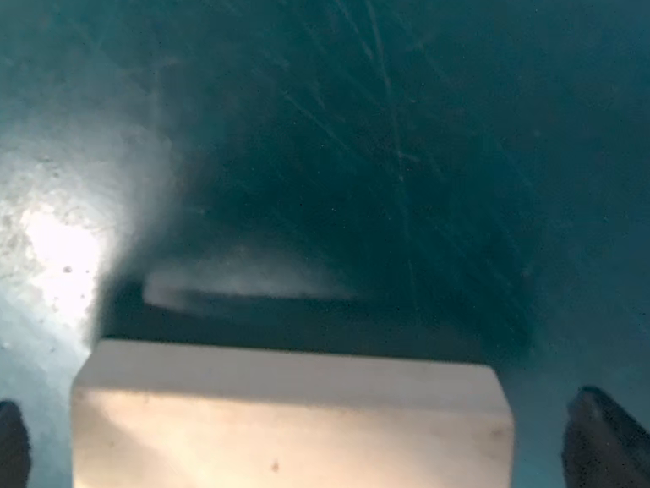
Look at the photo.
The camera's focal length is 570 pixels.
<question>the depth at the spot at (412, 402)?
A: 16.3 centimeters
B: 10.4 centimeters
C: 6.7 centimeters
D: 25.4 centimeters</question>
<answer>B: 10.4 centimeters</answer>
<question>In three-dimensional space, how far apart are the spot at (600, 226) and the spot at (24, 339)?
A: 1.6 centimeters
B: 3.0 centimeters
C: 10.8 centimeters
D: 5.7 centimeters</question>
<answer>C: 10.8 centimeters</answer>
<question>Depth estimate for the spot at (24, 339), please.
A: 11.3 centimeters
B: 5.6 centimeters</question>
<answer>A: 11.3 centimeters</answer>
